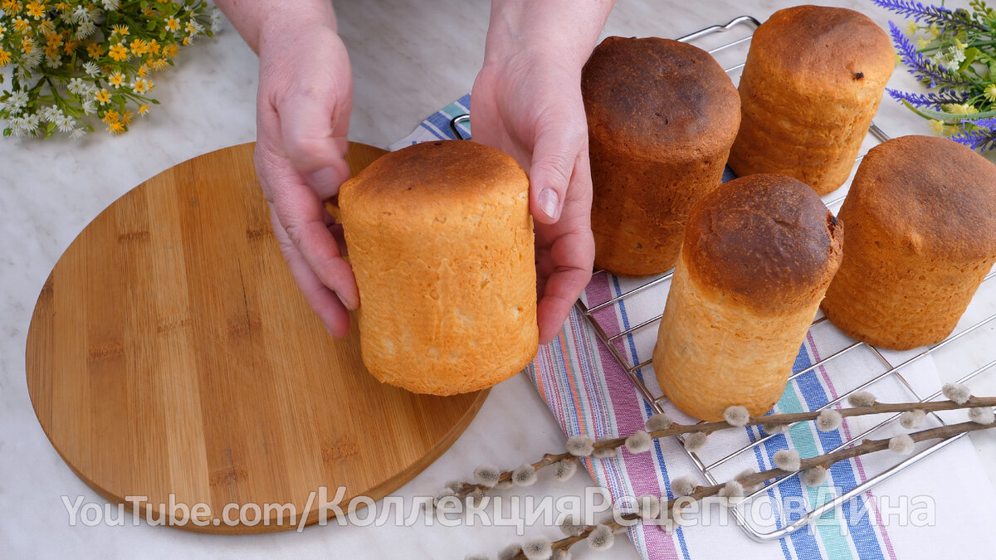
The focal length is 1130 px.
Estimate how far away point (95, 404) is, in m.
0.732
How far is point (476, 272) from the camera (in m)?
0.632
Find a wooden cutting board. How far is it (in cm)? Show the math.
Position in the image: (213, 362)
Opposite edges: (61, 259), (397, 486)
Apparent size = √((397 - 61)² + (486 - 259)²) = 405 px
True size ≈ 26.8 cm
Depth = focal length × true size / apparent size = 1130 × 26.8 / 405 = 74.8 cm
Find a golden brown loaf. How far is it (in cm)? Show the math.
Position in the image: (442, 266)
Opposite edges: (430, 143), (456, 392)
Apparent size = √((456 - 430)² + (392 - 143)²) = 250 px
True size ≈ 14.2 cm
Depth = focal length × true size / apparent size = 1130 × 14.2 / 250 = 64.2 cm
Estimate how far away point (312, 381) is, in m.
0.741
